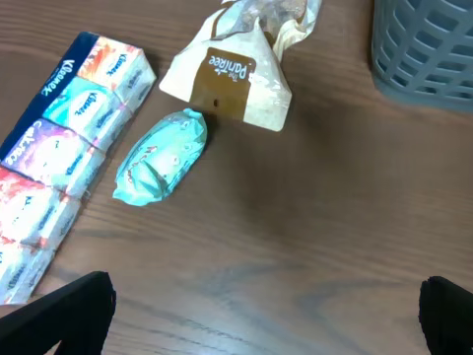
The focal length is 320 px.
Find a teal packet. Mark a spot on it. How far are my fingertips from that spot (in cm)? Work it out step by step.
Where the fingertips would meet: at (263, 291), depth ≈ 9.5 cm
Teal packet: at (164, 154), depth ≈ 30.8 cm
Forward = object depth - fingertip depth = 30.8 - 9.5 = 21.3 cm
Right of the fingertips ≈ -9.8 cm
Down from the fingertips ≈ -5.7 cm
Straight-line distance = √(forward² + right² + down²) = √(21.3² + (-9.8)² + (-5.7)²) = 24.1 cm
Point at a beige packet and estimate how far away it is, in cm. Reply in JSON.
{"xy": [226, 75], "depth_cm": 34.6}
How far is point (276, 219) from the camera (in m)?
0.334
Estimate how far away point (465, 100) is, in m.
0.335
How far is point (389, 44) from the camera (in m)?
0.296
